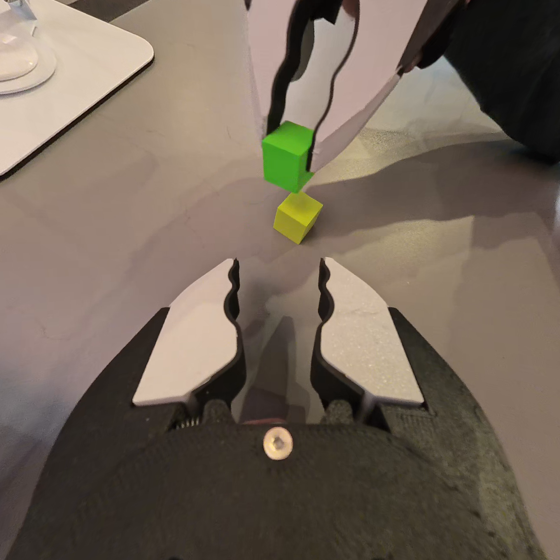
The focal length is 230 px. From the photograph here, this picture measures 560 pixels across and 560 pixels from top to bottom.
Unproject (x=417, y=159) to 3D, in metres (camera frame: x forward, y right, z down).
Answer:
(0.255, 0.149, -0.131)

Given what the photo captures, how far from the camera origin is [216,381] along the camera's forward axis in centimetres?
6.6

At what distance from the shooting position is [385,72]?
100 mm

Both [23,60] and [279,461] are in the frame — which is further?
[23,60]

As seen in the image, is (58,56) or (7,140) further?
(58,56)

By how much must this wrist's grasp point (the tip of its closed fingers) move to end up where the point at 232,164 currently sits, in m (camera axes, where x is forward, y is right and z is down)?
(0.066, -0.042, -0.093)

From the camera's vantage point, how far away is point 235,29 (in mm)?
291

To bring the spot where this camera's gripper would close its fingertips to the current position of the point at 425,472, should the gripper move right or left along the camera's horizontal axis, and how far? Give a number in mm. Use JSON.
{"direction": "right", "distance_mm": 28}

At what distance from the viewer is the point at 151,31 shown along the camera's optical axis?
0.261 metres

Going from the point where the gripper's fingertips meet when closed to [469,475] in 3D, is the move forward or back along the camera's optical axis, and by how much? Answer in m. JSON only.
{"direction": "back", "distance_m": 0.095}

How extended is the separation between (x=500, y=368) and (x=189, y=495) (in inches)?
8.97

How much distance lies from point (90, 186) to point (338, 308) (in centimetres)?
20.3

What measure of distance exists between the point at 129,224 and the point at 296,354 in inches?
5.93

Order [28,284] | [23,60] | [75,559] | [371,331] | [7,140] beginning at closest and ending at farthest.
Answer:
1. [75,559]
2. [371,331]
3. [28,284]
4. [7,140]
5. [23,60]

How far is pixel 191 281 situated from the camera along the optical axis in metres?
0.163

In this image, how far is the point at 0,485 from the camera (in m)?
0.110

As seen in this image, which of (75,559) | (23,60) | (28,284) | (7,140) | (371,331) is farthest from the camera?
(23,60)

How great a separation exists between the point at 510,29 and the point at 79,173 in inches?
13.44

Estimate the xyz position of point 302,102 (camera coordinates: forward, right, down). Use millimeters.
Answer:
(259, 25, -195)

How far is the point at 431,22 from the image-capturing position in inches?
3.47

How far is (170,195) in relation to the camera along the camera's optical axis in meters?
0.186

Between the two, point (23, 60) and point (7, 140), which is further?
point (23, 60)

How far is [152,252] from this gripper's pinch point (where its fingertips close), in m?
0.093

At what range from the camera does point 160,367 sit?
6.8cm

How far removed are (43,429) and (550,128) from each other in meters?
0.452

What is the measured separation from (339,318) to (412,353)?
0.025 meters

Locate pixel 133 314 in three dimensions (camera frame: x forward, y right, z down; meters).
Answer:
(0.148, -0.092, 0.022)
